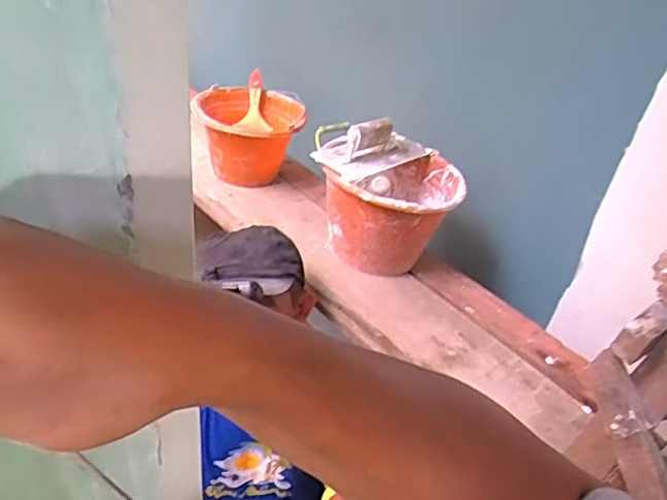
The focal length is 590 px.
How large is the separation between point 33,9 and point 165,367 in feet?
0.437

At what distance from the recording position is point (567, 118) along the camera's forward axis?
1.198 meters

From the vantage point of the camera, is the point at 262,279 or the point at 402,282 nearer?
the point at 262,279

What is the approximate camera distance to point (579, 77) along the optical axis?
43.71 inches

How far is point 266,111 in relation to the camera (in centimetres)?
144.6

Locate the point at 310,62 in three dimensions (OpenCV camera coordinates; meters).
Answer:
(-0.079, -0.650, 2.038)

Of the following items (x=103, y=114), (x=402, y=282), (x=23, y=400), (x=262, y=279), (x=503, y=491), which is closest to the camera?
(x=23, y=400)

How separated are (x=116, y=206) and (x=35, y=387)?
0.107 metres

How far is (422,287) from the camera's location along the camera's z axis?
46.01 inches

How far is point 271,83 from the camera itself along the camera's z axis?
2.200 metres

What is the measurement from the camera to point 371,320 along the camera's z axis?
1.078m

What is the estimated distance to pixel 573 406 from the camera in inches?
38.58

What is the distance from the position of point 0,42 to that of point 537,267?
4.544ft

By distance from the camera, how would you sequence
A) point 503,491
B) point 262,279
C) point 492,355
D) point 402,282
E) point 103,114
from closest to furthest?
point 103,114
point 503,491
point 262,279
point 492,355
point 402,282

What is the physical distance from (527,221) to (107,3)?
4.303 feet

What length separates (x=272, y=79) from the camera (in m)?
2.193

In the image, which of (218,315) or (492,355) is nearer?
(218,315)

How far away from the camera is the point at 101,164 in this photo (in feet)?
0.837

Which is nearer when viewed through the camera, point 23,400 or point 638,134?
point 23,400

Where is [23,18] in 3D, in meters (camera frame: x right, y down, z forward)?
(-0.109, -0.081, 0.206)

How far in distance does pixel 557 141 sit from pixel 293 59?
3.715 ft

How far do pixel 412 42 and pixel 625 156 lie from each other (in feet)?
2.537

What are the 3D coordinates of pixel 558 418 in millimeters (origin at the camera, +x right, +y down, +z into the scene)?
(364, 273, 952)
